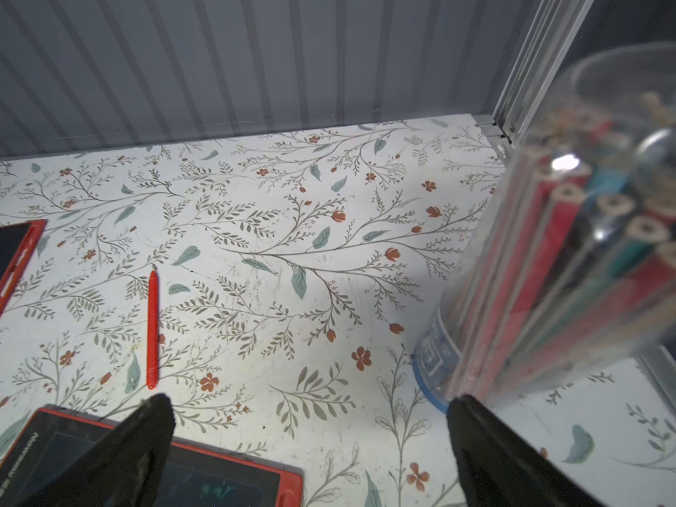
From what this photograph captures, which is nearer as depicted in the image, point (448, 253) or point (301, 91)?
point (448, 253)

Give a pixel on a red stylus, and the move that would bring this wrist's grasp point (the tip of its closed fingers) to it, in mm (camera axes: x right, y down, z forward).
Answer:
(151, 329), offset (-164, 15, 152)

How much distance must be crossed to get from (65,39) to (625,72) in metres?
0.532

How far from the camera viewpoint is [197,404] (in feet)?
0.714

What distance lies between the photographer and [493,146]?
0.401 meters

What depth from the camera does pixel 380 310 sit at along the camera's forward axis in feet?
0.863

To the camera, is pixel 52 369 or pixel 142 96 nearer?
pixel 52 369

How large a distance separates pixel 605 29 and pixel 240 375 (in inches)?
19.59

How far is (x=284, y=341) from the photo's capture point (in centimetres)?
24.6

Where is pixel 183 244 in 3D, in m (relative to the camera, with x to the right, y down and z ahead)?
(-0.174, -0.009, 0.305)

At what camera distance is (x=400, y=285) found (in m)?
0.277

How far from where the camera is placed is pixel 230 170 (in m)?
0.374

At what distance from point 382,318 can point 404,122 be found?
11.75 inches

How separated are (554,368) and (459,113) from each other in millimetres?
423

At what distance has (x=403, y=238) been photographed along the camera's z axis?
1.012 feet

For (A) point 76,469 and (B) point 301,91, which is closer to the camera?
(A) point 76,469

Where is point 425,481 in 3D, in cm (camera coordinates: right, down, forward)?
(5.7, 14.0, 19.6)

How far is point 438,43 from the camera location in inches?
14.89
